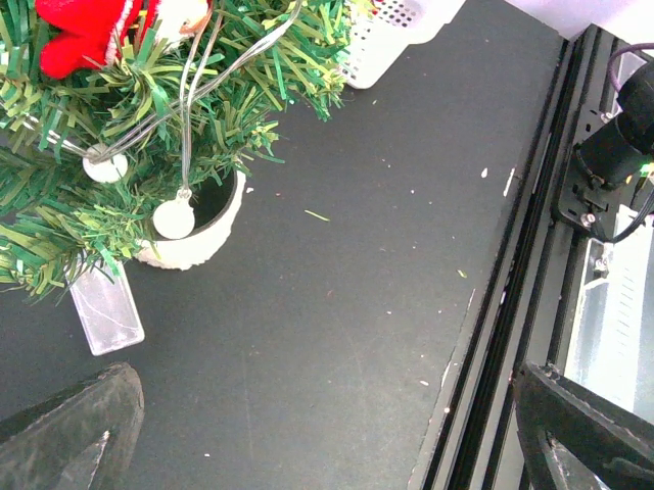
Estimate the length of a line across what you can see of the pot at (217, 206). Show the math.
Real size ≈ 8.7 cm
Edges: (159, 267), (245, 183)
Size in the image = √((245 - 159)² + (267 - 183)²) = 120 px
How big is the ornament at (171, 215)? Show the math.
Real size ≈ 1.6 cm
Edges: (152, 218), (192, 212)
Size in the image = √((192 - 152)² + (218 - 212)²) = 40 px
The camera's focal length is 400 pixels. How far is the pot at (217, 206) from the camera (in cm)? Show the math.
Depth = focal length · real size / size in the image = 400 · 8.7 / 120 = 29.0 cm
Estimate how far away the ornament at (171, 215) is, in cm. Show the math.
Depth = focal length · real size / size in the image = 400 · 1.6 / 40 = 16.0 cm
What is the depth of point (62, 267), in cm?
15.6
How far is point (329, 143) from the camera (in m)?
0.401
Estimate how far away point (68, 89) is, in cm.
12.2
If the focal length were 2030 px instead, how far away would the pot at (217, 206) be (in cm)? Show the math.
Depth = focal length · real size / size in the image = 2030 · 8.7 / 120 = 147.2 cm
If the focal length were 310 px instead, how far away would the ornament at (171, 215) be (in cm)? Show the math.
Depth = focal length · real size / size in the image = 310 · 1.6 / 40 = 12.4 cm
